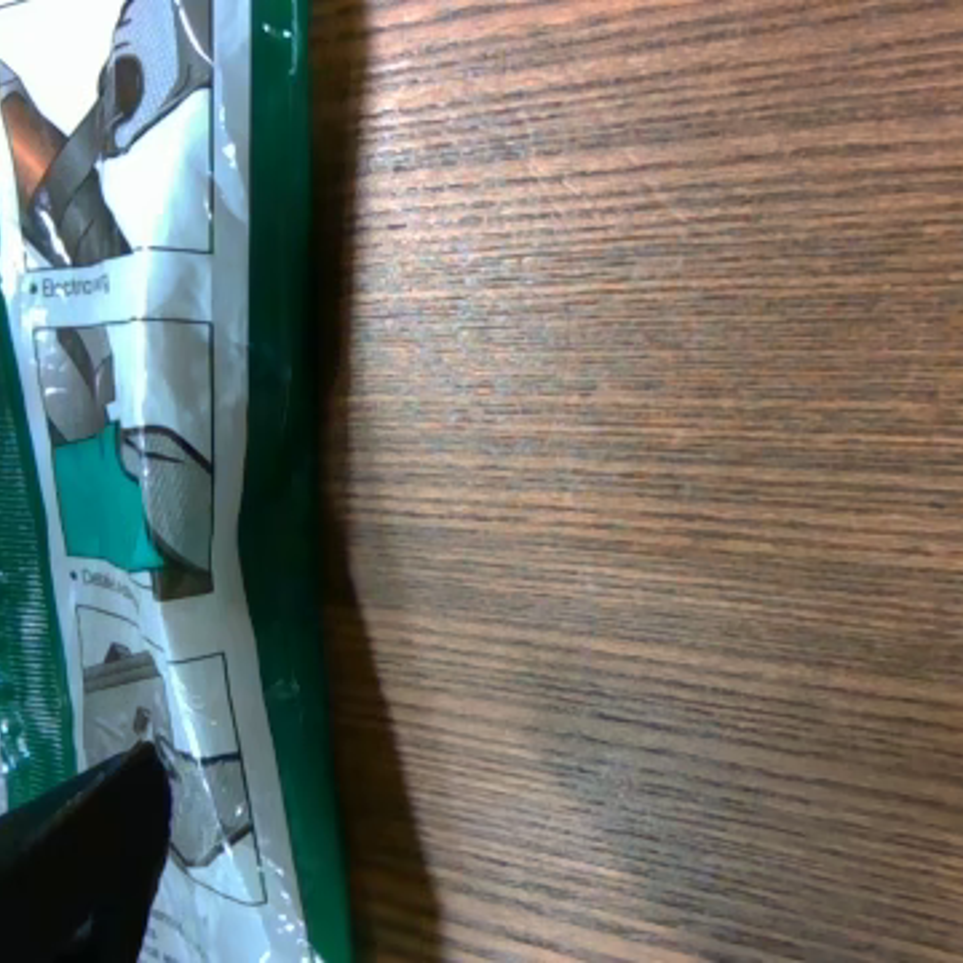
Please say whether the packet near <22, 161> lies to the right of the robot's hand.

no

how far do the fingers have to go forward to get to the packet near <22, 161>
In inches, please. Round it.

3

